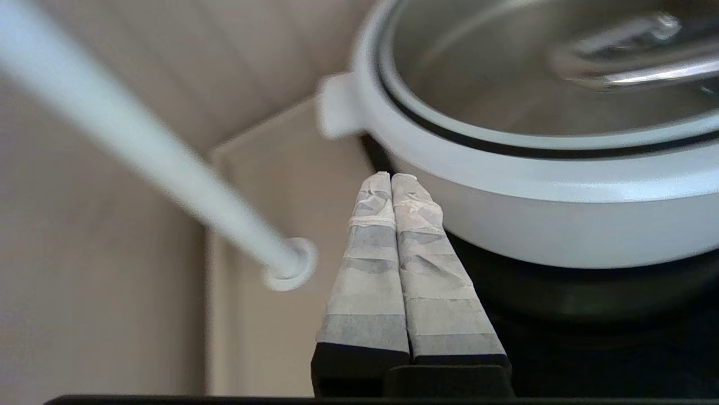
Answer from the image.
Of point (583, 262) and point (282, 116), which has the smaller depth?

point (583, 262)

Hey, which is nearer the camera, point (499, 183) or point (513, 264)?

point (499, 183)

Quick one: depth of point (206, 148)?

51.3cm

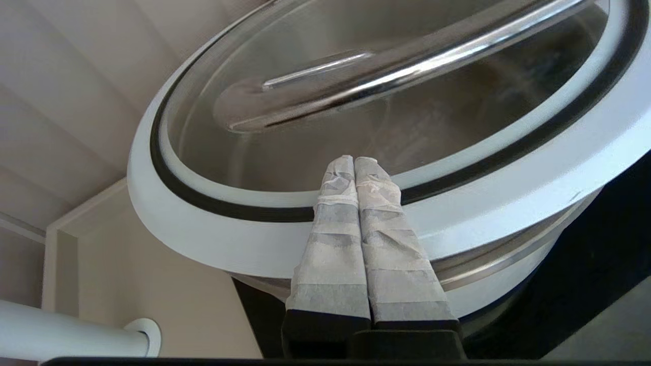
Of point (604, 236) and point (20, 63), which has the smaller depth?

point (604, 236)

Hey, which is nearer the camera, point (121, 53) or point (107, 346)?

point (107, 346)

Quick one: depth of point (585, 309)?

22.5cm

